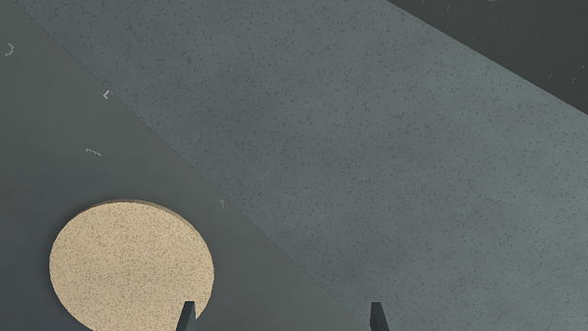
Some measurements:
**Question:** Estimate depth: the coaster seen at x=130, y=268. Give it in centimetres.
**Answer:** 25.8

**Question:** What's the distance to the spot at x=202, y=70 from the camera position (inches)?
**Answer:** 9.0

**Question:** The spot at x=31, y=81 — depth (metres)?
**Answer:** 0.227

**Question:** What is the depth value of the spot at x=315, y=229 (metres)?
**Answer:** 0.259

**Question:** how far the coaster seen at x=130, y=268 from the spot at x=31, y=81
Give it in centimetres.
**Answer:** 10.4

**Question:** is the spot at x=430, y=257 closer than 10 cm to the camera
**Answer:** nope

